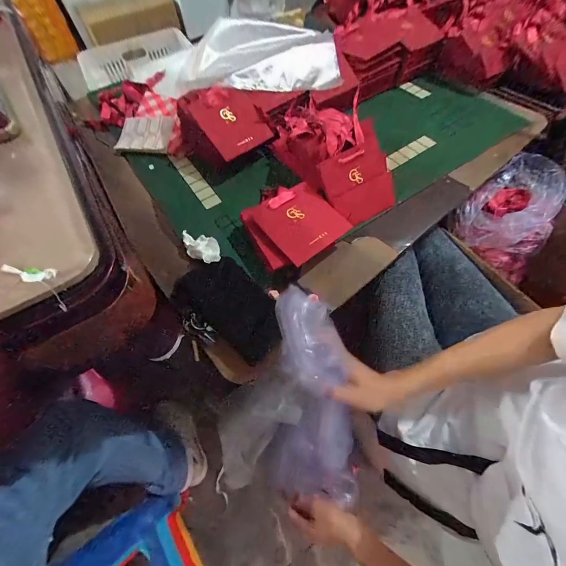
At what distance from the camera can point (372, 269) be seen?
53.1 cm

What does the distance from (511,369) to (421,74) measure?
2.605 ft

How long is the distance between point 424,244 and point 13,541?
2.583 feet

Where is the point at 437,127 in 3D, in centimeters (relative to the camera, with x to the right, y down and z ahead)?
(38.9, -39.2, 69.2)

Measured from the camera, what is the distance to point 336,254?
53.6 cm

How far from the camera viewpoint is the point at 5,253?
0.763 feet

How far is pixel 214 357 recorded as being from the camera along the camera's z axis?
18.06 inches

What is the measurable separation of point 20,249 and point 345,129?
52.5cm

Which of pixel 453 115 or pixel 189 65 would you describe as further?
pixel 189 65

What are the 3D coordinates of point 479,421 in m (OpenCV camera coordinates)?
(0.281, 0.198, 0.393)

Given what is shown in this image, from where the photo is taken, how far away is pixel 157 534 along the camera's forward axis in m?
0.558

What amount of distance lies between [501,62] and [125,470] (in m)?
1.433

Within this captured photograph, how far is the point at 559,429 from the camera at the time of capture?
0.812 feet

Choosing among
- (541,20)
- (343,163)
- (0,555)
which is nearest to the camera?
(0,555)

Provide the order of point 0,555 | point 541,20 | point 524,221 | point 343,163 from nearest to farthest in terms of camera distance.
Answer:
point 0,555
point 343,163
point 524,221
point 541,20

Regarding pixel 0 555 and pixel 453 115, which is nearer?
pixel 0 555

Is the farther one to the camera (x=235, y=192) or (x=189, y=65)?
(x=189, y=65)

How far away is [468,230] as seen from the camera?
628mm

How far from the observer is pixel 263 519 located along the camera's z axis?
75.2 cm

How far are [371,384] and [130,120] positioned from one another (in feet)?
2.783

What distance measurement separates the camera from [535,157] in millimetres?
647

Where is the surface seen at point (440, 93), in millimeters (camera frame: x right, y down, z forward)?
(425, -511, 739)

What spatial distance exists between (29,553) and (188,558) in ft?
1.287
